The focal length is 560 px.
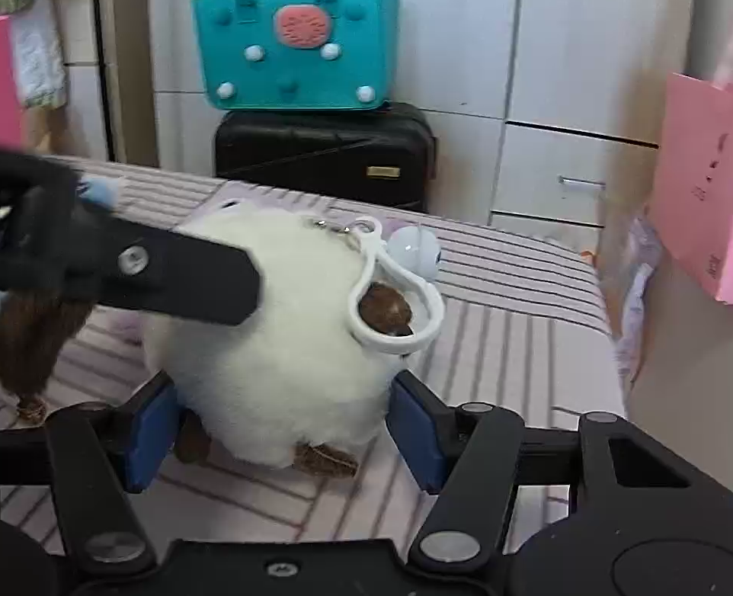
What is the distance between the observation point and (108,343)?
0.681ft

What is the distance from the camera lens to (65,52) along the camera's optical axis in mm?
1116

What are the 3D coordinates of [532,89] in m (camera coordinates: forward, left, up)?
(0.973, -0.318, 0.375)

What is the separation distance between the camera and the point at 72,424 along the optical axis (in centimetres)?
8.6

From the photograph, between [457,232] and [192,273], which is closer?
[192,273]

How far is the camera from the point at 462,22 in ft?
3.019

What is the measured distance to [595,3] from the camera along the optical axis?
0.865m

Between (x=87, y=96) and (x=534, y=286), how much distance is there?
1.262m

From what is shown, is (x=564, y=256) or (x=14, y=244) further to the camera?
(x=564, y=256)

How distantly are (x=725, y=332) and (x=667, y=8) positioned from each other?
58.8 cm

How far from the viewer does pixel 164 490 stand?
0.158 m

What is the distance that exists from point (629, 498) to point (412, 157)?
0.822 m

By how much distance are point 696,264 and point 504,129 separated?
1.563ft

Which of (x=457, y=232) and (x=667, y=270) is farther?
(x=667, y=270)

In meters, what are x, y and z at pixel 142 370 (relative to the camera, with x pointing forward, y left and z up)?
(0.199, 0.082, -0.028)

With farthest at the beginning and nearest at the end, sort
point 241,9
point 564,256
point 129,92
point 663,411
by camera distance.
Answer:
point 129,92
point 663,411
point 241,9
point 564,256

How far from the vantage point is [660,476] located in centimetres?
7.7

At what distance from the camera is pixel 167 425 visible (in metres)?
0.117

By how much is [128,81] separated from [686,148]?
3.848 ft

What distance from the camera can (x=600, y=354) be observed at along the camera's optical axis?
235 millimetres

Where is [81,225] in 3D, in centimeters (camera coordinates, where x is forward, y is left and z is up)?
(8.2, 4.5, 1.1)

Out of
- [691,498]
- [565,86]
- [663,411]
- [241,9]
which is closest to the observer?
[691,498]

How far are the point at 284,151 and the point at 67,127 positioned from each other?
29.16 inches
